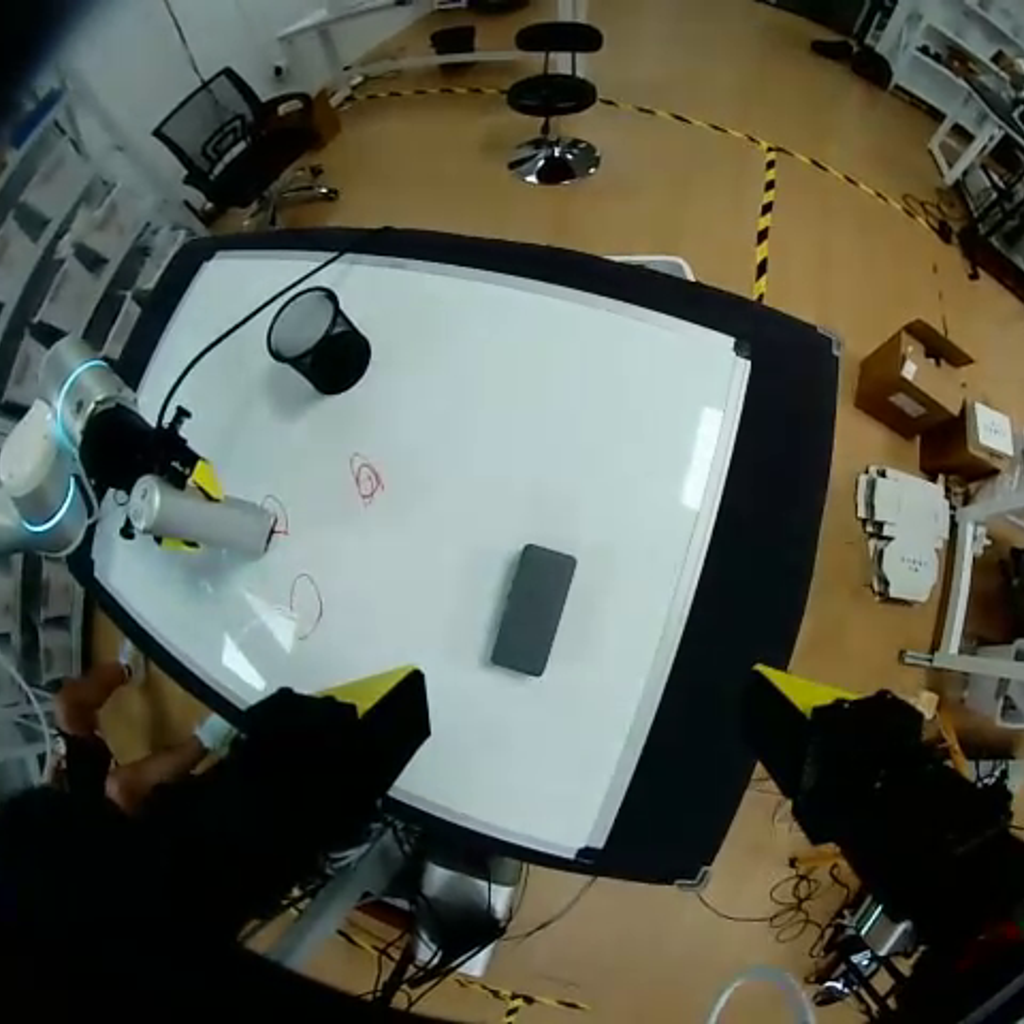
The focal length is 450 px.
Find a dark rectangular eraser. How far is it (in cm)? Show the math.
Pixel: (538, 592)
Edges: (514, 670), (550, 552)
Apparent size = sqrt((550 - 514)^2 + (670 - 552)^2) = 123 px
Real size ≈ 10.8 cm
Distance = focal length * real size / apparent size = 450 * 10.8 / 123 = 39.5 cm
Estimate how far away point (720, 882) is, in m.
1.01
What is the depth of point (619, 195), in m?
1.40
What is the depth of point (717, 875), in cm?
101.6
